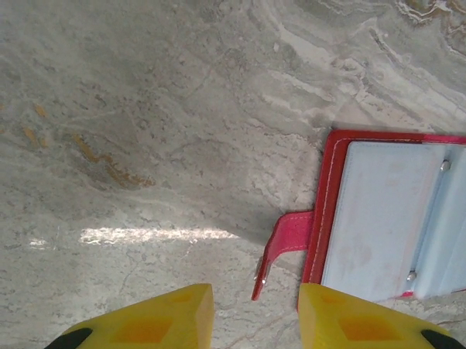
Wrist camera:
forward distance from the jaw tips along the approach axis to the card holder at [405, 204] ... 0.073 meters.
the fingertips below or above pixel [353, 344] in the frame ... Above.
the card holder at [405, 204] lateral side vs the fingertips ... Right.
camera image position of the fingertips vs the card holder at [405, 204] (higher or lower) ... Lower.
